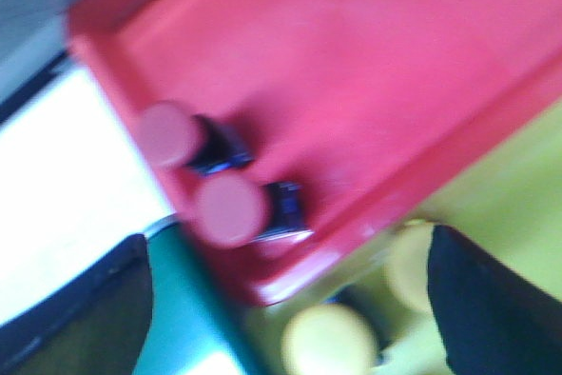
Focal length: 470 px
- Is the yellow button at column 328, row 339 within 2 in of the gripper's fingertips by straight-line distance? Return JSON.
- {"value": false}
- If the red button at column 233, row 206 stays put, which way does the yellow button at column 328, row 339 go to reach it, right or left? Return JSON.
- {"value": "left"}
- Does the red button at column 233, row 206 need to move down or up in the image so that it reaches the red tray at column 372, row 52? Return JSON.
- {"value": "up"}
- which way does the red tray at column 372, row 52 need to move to get to the red button at column 233, row 206? left or right? Return JSON.
- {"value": "left"}
